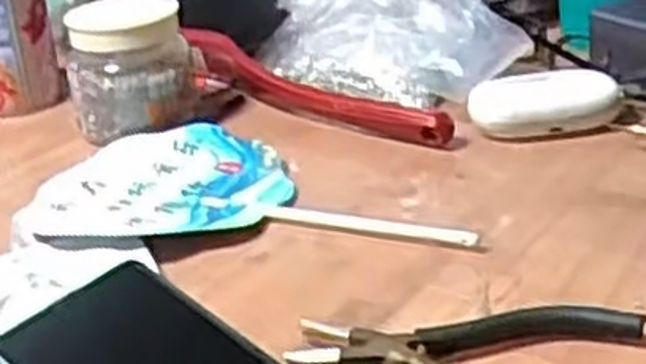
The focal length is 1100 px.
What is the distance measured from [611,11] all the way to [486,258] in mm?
276

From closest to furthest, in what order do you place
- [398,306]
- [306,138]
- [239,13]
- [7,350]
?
[7,350] < [398,306] < [306,138] < [239,13]

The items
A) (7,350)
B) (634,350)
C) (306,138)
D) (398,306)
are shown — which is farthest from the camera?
(306,138)

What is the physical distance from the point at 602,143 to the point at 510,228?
12.1 cm

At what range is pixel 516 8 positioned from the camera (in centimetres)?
87.9

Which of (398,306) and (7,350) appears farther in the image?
(398,306)

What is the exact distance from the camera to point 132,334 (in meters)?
0.390

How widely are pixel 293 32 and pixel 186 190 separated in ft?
0.723

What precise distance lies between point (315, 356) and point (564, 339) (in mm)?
107

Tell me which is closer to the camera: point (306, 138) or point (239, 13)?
point (306, 138)

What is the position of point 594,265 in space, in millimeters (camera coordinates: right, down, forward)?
(131, 40, 528)

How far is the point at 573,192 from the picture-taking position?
599 millimetres

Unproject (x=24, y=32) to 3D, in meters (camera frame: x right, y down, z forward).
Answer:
(-0.217, -0.109, 0.799)

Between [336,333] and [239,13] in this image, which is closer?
[336,333]

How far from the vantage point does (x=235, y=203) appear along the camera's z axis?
623mm

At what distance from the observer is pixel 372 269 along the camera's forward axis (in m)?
0.553

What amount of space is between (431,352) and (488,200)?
0.156m

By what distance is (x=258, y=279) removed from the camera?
0.556 metres

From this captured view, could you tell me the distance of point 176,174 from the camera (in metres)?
0.675

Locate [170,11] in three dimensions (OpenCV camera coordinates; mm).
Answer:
(-102, -113, 727)

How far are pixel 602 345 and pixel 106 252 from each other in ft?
0.847

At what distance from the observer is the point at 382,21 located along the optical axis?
77.2 centimetres

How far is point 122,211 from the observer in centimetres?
64.2
